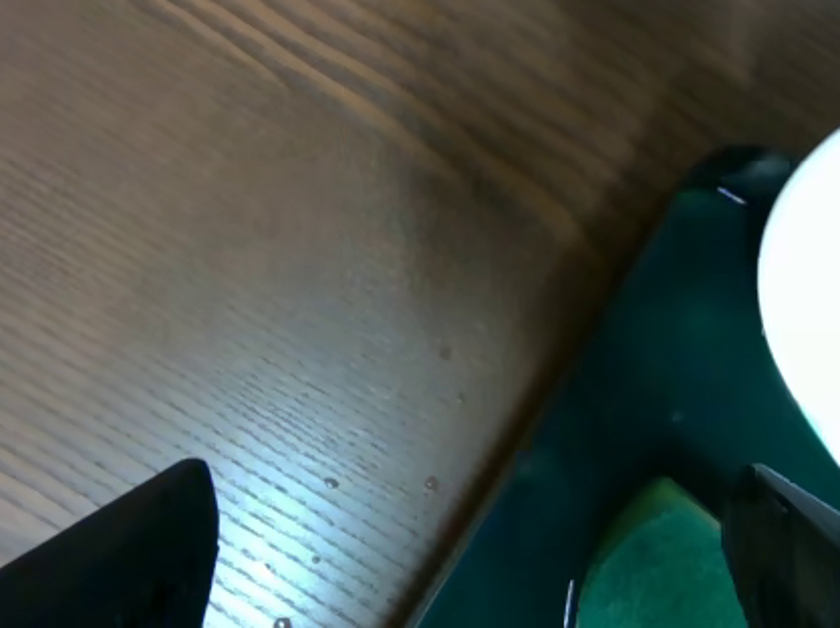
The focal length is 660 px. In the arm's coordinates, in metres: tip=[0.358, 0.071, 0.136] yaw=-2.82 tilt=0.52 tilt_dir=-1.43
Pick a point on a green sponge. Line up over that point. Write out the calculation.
Green sponge: at (657, 584)
Spot straight below the gripper: (428, 380)
Offset right in the picture ≈ 0.075 m
Offset up in the picture ≈ -0.065 m
Picture right, in the arm's axes = (cos(yaw), sin(yaw)) = (cos(-2.82), sin(-2.82)) = (-0.949, -0.316)
Picture up, in the arm's axes = (-sin(yaw), cos(yaw)) = (0.316, -0.949)
Move = offset right × picture right + offset up × picture up = 0.075 × (-0.949, -0.316) + (-0.065) × (0.316, -0.949) = (-0.092, 0.038) m
Target = tip + move = (0.358, 0.071) + (-0.092, 0.038) = (0.266, 0.109) m
Length of the move = √((-0.092)² + 0.038²) = 0.100 m
Lined up already (within 0.02 m)? 0.100 ≥ 0.02, so no
